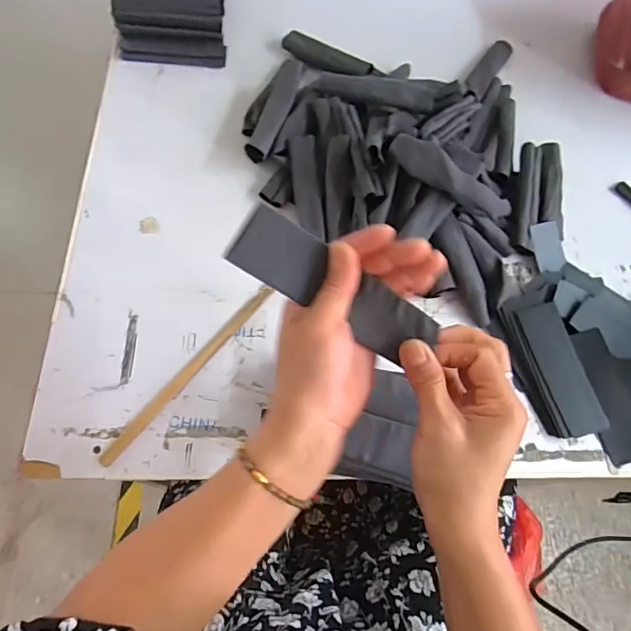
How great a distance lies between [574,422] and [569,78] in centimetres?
55.3

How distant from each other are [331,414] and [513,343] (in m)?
0.332

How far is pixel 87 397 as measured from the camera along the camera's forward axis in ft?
1.648

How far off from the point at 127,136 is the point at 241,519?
1.797ft

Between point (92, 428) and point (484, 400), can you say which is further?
point (92, 428)

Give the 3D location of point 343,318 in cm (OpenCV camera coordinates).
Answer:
(1.8, 0.2, 30.3)

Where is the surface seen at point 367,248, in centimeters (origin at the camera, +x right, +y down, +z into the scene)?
(3.4, -4.4, 30.5)

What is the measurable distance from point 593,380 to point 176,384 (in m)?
0.470

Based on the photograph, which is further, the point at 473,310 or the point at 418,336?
the point at 473,310

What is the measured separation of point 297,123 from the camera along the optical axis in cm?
62.0

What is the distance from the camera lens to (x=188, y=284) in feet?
1.852

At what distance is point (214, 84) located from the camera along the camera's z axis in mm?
693

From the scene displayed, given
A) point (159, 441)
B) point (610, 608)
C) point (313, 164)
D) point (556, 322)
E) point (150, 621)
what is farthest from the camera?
point (610, 608)

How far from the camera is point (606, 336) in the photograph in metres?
0.537

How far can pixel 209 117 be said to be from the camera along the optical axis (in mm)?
667

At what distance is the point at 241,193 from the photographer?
616mm

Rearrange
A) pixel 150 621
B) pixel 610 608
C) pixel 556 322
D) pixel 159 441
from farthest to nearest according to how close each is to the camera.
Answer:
pixel 610 608 > pixel 556 322 > pixel 159 441 > pixel 150 621

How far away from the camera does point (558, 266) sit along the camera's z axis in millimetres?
589

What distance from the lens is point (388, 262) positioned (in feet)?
0.996

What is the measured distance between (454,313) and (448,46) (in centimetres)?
48.8

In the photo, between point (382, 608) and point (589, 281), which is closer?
point (382, 608)

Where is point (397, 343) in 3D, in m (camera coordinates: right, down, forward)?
(0.056, 0.019, 0.320)

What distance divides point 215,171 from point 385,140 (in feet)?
0.771
